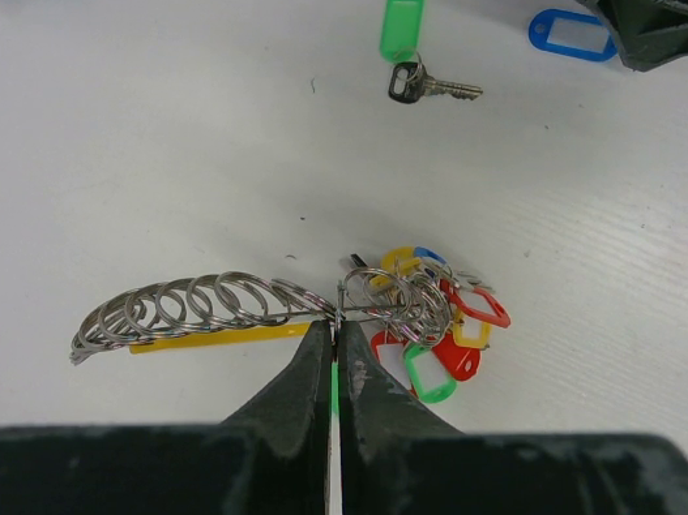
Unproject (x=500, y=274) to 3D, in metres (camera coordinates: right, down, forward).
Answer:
(0.085, 0.009, 0.276)

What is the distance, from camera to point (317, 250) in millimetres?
300

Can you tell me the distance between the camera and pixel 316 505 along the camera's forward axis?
6.3cm

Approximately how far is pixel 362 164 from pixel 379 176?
12mm

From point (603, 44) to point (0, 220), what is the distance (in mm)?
398

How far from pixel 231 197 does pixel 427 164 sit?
0.394 feet

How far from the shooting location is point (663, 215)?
261mm

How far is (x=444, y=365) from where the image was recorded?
0.817 feet

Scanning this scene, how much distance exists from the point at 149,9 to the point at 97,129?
0.09 metres

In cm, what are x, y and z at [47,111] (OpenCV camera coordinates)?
(-20.5, -10.1, 35.1)

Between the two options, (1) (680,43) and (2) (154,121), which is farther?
(2) (154,121)

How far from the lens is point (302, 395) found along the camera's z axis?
0.297 feet

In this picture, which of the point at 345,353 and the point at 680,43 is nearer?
the point at 345,353

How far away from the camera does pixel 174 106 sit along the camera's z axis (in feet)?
1.08

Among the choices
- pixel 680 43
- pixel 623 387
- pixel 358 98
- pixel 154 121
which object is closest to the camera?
pixel 680 43

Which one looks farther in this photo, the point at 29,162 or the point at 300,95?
the point at 29,162

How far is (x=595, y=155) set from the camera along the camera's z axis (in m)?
0.27

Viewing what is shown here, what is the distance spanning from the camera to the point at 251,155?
31.4cm

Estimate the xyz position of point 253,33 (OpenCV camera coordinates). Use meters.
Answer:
(-0.057, -0.141, 0.321)

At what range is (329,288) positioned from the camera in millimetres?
297

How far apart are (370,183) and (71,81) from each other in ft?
0.73

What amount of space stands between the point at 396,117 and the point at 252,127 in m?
0.09

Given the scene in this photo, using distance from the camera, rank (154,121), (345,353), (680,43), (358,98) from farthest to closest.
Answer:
(154,121) > (358,98) > (680,43) > (345,353)
